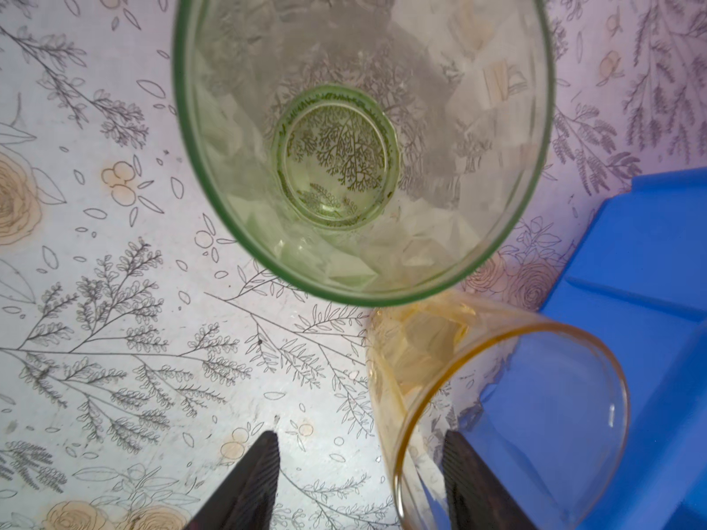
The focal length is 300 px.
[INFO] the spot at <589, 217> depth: 0.186 m.
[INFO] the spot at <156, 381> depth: 0.157 m.
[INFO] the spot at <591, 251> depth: 0.173 m.
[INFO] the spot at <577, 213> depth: 0.184 m.
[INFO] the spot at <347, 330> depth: 0.170 m.
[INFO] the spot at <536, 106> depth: 0.072 m.
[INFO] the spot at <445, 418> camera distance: 0.193 m.
